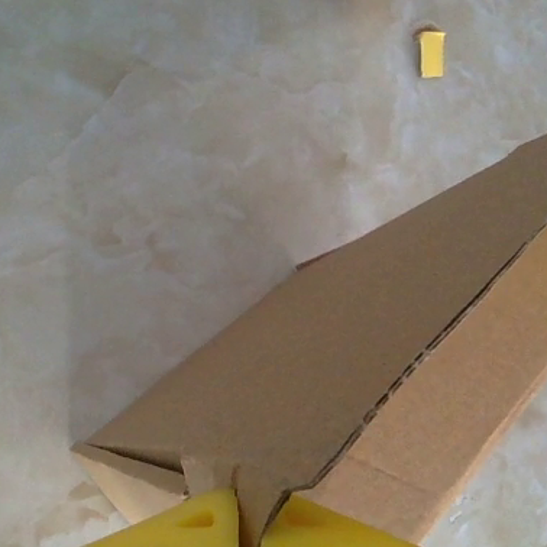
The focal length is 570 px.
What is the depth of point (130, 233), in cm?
27.8
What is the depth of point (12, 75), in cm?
26.4
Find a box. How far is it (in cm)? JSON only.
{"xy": [369, 350], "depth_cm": 9.9}
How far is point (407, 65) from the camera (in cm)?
38.3
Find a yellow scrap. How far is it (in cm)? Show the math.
Pixel: (431, 52)
Edges: (431, 31), (431, 77)
Size in the image = 77 - 31 = 46 px
Real size ≈ 3.0 cm
Distance from the camera = focal length × real size / size in the image = 570 × 3.0 / 46 = 37.2 cm
